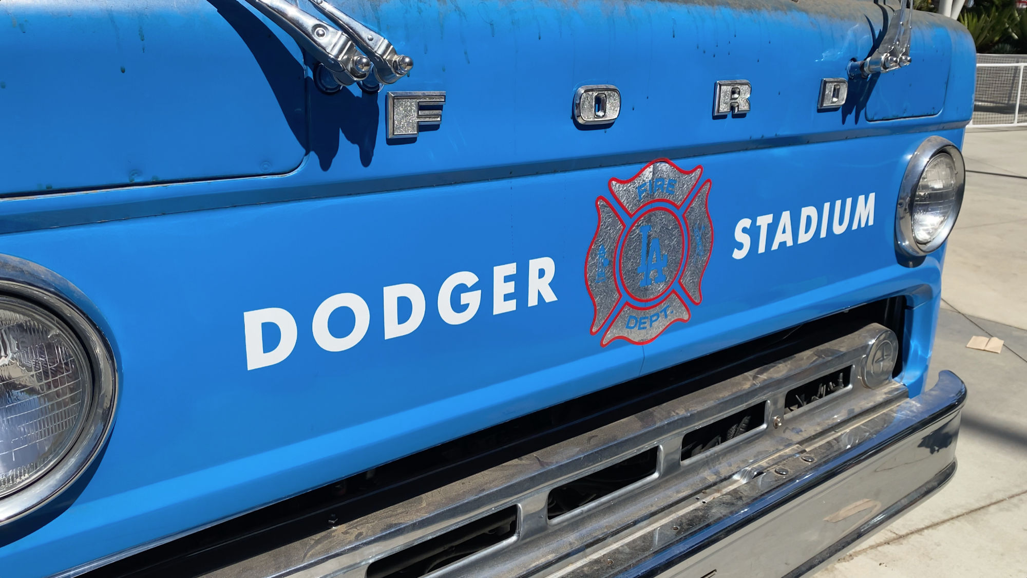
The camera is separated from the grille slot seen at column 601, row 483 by 6.5 ft.
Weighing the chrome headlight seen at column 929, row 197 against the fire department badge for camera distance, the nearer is the fire department badge.
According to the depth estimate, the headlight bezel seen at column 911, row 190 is 6.8 ft from the camera.
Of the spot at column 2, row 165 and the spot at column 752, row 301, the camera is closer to the spot at column 2, row 165.
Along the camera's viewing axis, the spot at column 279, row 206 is 4.7 ft out.
